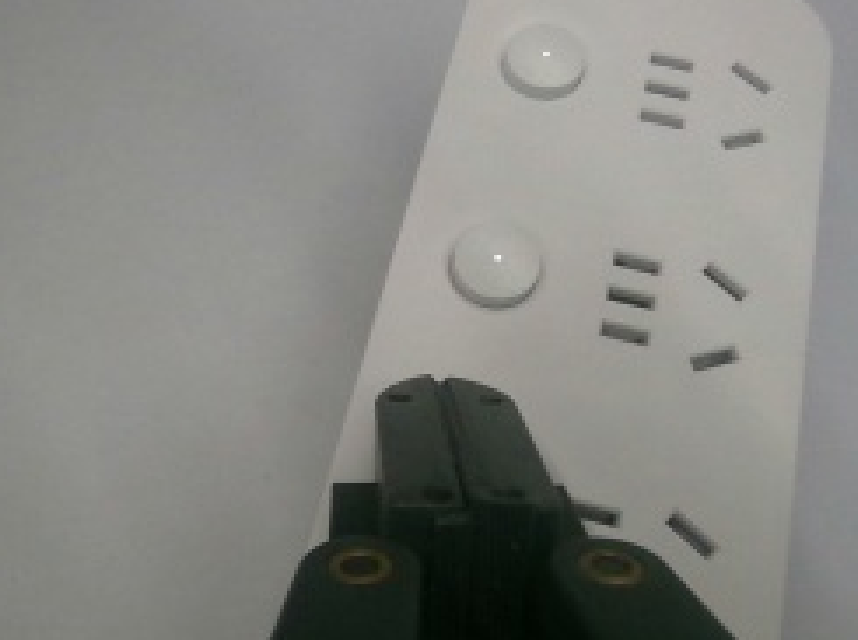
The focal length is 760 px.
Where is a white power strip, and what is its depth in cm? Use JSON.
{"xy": [597, 288], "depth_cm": 12.1}
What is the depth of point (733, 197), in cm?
12.6
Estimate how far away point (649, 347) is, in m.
0.118
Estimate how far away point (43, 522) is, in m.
0.140
